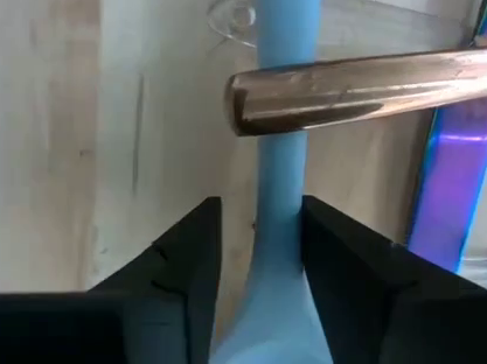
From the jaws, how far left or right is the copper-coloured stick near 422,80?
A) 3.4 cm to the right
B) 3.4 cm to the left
A)

